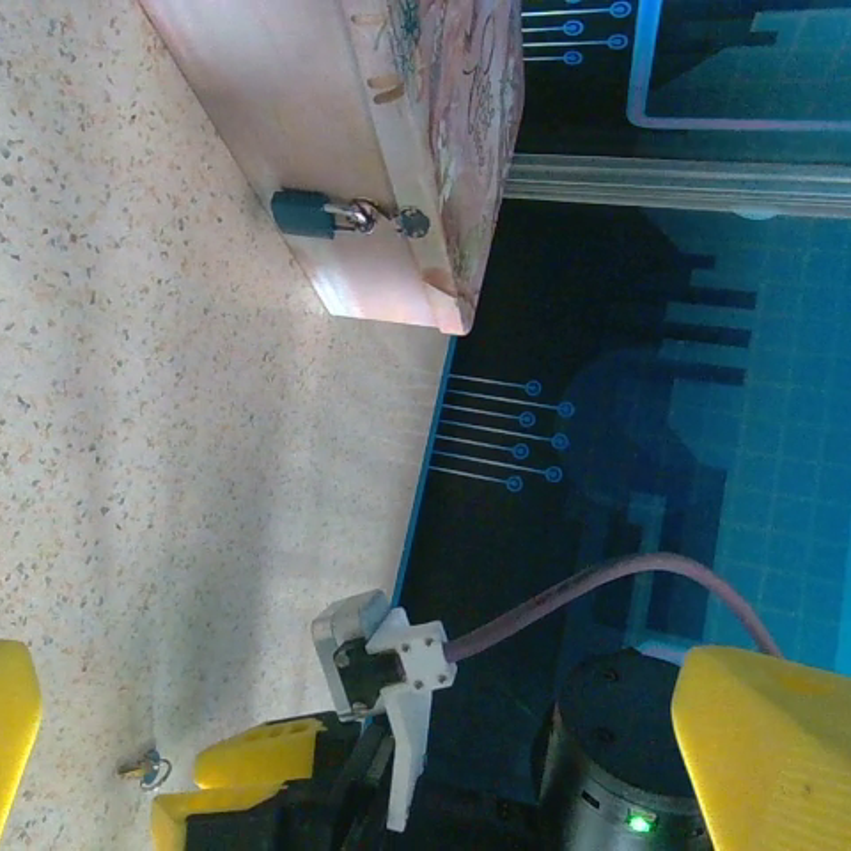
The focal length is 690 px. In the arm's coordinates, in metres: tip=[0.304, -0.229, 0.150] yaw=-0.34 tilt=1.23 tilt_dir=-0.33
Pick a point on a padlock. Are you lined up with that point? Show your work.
Padlock: at (304, 215)
Going straight down, the gripper lands: left of the picture
Gap right in the picture ≈ 0.224 m
Gap up in the picture ≈ 0.019 m
Picture right, in the arm's axes = (cos(yaw), sin(yaw)) = (cos(-0.34), sin(-0.34)) = (0.943, -0.333)
Picture up, in the arm's axes = (-sin(yaw), cos(yaw)) = (0.333, 0.943)
Move = gap right × picture right + gap up × picture up = 0.224 × (0.943, -0.333) + 0.019 × (0.333, 0.943) = (0.218, -0.057) m
Target = tip + move = (0.304, -0.229) + (0.218, -0.057) = (0.522, -0.286) m
Distance to move = √(0.218² + (-0.057)²) = 0.225 m
Lined up (within 0.02 m)? 0.225 ≥ 0.02, so no
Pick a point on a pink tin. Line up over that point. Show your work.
Pink tin: at (291, 107)
Going straight down, the gripper lands: left of the picture
Gap right in the picture ≈ 0.190 m
Gap up in the picture ≈ 0.064 m
Picture right, in the arm's axes = (cos(yaw), sin(yaw)) = (cos(-0.34), sin(-0.34)) = (0.943, -0.333)
Picture up, in the arm's axes = (-sin(yaw), cos(yaw)) = (0.333, 0.943)
Move = gap right × picture right + gap up × picture up = 0.190 × (0.943, -0.333) + 0.064 × (0.333, 0.943) = (0.200, -0.003) m
Target = tip + move = (0.304, -0.229) + (0.200, -0.003) = (0.504, -0.232) m
Distance to move = √(0.200² + (-0.003)²) = 0.200 m
Lined up before the move (within 0.02 m)? 0.200 ≥ 0.02, so no
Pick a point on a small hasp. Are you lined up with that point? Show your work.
Small hasp: at (410, 222)
Going straight down, the gripper lands: left of the picture
Gap right in the picture ≈ 0.228 m
Gap up in the picture ≈ 0.017 m
Picture right, in the arm's axes = (cos(yaw), sin(yaw)) = (cos(-0.34), sin(-0.34)) = (0.943, -0.333)
Picture up, in the arm's axes = (-sin(yaw), cos(yaw)) = (0.333, 0.943)
Move = gap right × picture right + gap up × picture up = 0.228 × (0.943, -0.333) + 0.017 × (0.333, 0.943) = (0.221, -0.060) m
Target = tip + move = (0.304, -0.229) + (0.221, -0.060) = (0.525, -0.289) m
Distance to move = √(0.221² + (-0.060)²) = 0.229 m
Lined up (within 0.02 m)? 0.229 ≥ 0.02, so no
